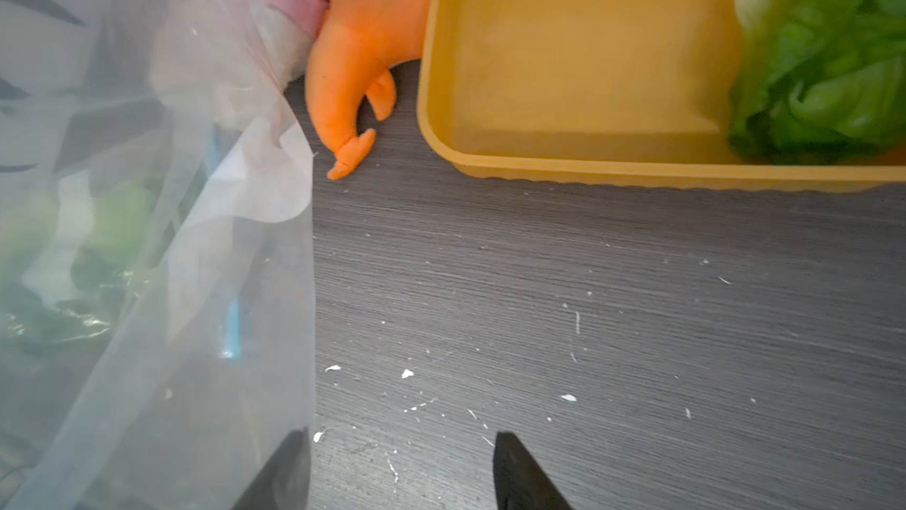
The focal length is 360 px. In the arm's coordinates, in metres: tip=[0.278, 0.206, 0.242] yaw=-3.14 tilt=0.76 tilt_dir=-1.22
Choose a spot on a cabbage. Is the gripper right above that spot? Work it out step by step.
Cabbage: pixel (835, 94)
Spot straight below the gripper: (495, 374)
Offset right in the image ≈ 0.198 m
Offset up in the image ≈ 0.150 m
Image right, in the arm's axes = (cos(yaw), sin(yaw)) = (cos(-3.14), sin(-3.14)) = (-1.000, -0.002)
Image up, in the arm's axes = (-sin(yaw), cos(yaw)) = (0.002, -1.000)
Move = offset right × image right + offset up × image up = 0.198 × (-1.000, -0.002) + 0.150 × (0.002, -1.000) = (-0.198, -0.150) m
New position = tip + move = (0.278, 0.206) + (-0.198, -0.150) = (0.080, 0.056) m
Distance to move = √((-0.198)² + (-0.150)²) = 0.248 m
Lined up (within 0.02 m)? 0.248 ≥ 0.02, so no
